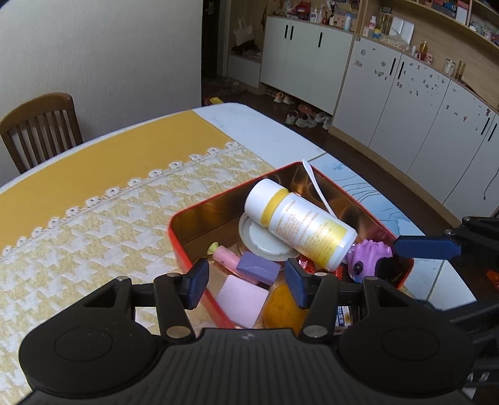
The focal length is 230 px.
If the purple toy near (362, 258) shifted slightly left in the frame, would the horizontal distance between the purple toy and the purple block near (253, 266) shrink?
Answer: yes
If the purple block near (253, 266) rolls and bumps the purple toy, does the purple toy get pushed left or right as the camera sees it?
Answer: right
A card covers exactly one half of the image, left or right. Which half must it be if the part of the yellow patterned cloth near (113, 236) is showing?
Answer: right
